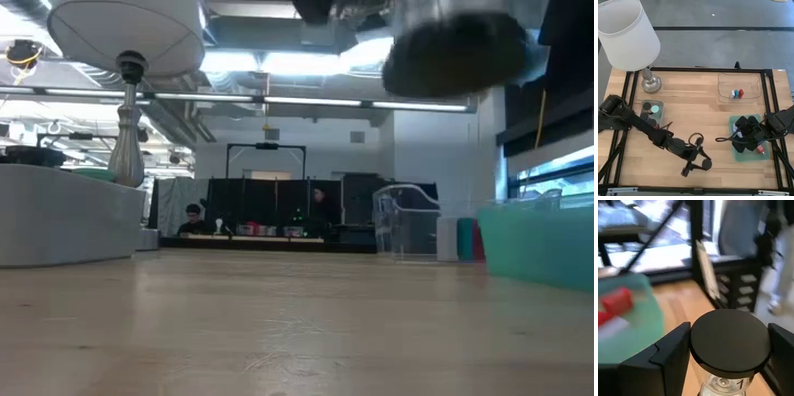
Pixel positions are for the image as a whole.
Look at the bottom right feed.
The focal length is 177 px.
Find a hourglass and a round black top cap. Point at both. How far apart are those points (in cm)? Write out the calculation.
Hourglass: at (729, 344), depth ≈ 9.2 cm
Round black top cap: at (699, 358), depth ≈ 8.7 cm
Difference in the image plane ≈ 1.6 cm
Depth difference = 9.2 − 8.7 = 0.5 cm
Straight-line distance = √(difference in the image plane² + depth difference²) = √(1.6² + 0.5²) = 1.7 cm
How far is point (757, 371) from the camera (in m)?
0.084
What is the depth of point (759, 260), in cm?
61.5
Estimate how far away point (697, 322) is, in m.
0.104
